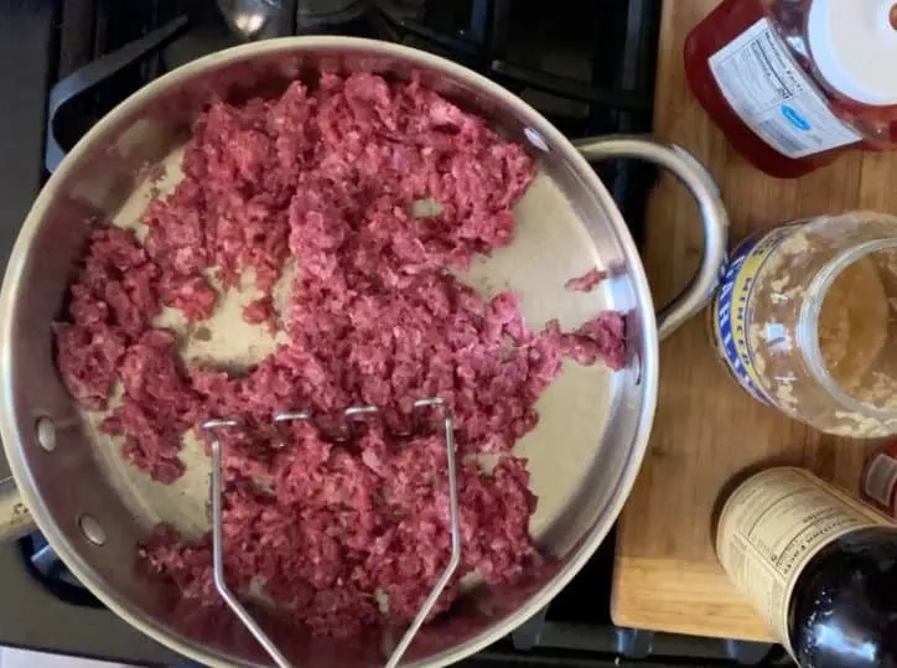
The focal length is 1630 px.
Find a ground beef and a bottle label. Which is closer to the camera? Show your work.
Ground beef: at (338, 347), depth ≈ 78.7 cm
Bottle label: at (783, 534), depth ≈ 71.1 cm
Depths: 71.1 < 78.7
Closer to the camera: bottle label
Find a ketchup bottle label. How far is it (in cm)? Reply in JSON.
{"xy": [777, 94], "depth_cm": 70.8}
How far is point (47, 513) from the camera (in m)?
0.742
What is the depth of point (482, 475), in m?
0.803
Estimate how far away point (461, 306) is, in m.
0.794
